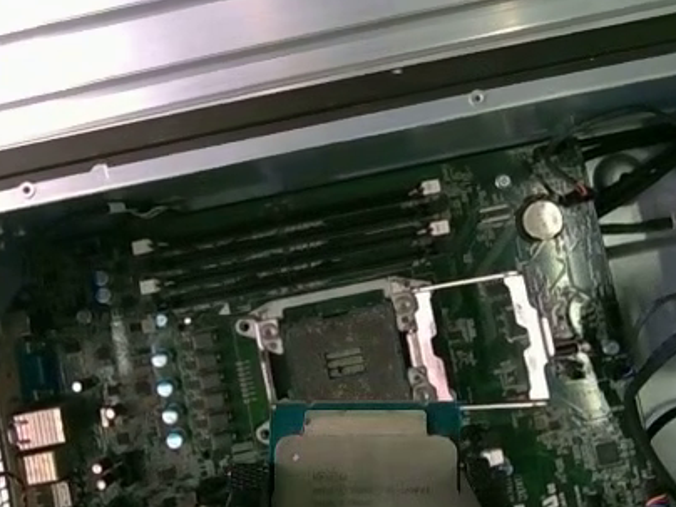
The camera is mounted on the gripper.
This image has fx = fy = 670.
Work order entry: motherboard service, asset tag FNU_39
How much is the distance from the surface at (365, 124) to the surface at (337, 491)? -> 10.3 cm.
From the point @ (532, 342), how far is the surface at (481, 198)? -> 8.4 cm.
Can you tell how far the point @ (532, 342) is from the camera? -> 29.9 cm.
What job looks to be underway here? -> It looks like a processor is being installed in or removed from a computer motherboard.
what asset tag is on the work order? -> The asset tag is FNU_39.
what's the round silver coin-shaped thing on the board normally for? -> It's a coin cell battery, normally used to keep the clock and BIOS settings powered when the computer is off.
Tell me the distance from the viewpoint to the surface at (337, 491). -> 15.3 cm.
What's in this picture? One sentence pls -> An open computer case with a motherboard inside, its processor socket frame swung open, and a CPU in the foreground at the bottom of the view.
